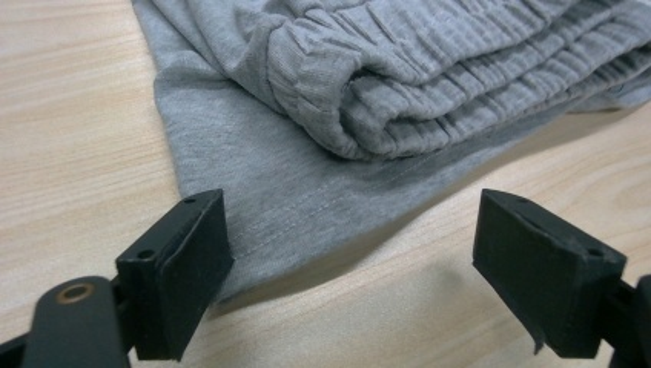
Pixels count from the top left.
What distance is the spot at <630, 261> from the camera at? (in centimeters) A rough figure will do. 11
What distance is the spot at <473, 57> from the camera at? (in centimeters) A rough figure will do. 12
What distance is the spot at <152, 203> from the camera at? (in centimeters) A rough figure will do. 11
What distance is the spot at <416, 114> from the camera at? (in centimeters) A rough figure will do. 10
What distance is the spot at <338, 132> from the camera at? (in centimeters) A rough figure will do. 10
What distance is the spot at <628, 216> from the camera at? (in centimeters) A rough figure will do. 12
